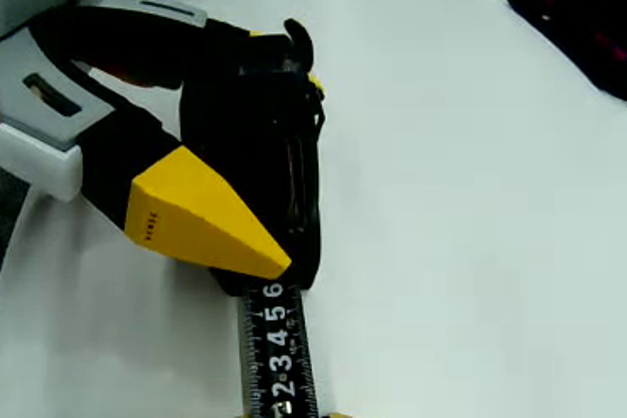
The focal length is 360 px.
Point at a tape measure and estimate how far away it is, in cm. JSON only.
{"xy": [278, 385], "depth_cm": 11.3}
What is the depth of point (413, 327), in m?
0.146
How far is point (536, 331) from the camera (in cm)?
13.9
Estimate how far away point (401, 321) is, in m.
0.148
